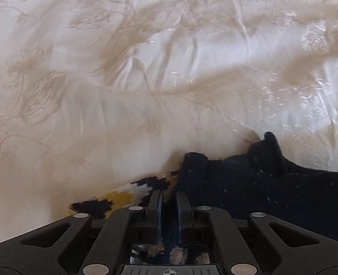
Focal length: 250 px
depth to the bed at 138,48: 23.5 cm
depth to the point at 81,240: 7.8 cm
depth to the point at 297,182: 17.4 cm
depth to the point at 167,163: 17.6 cm
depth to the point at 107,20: 29.6 cm
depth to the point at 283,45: 28.9 cm
